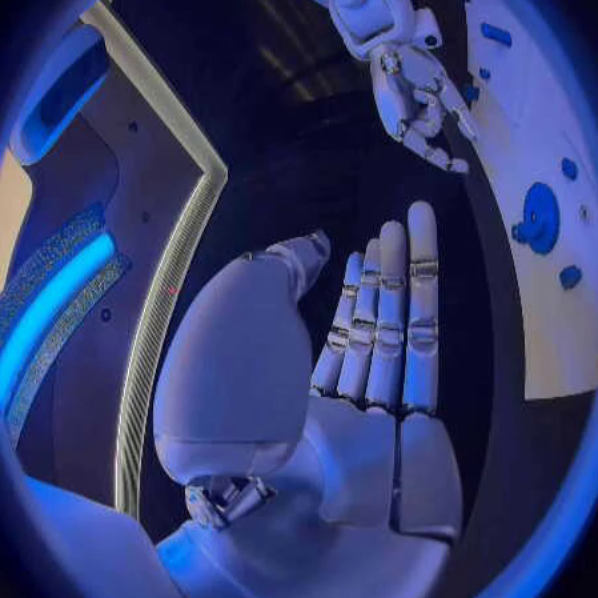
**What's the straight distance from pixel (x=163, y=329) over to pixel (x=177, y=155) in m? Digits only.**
1.28

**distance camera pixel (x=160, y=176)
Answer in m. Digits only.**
1.15

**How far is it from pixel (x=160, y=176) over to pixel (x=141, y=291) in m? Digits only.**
0.81

